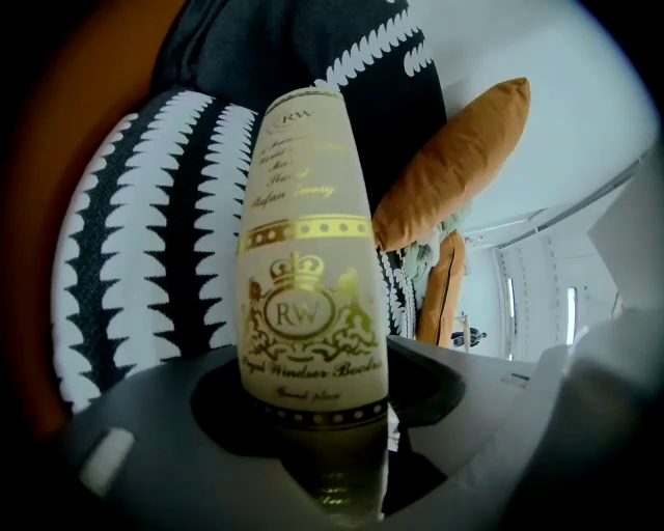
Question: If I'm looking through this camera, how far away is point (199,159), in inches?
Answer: Somewhere near 4.0 in.

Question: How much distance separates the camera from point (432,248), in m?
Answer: Around 0.471 m.

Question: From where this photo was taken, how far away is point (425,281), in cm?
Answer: 54.6 cm or so.

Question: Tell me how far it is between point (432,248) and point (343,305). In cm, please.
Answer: I'd say 54.1 cm.

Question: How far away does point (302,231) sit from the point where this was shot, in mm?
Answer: It's about 54 mm away.

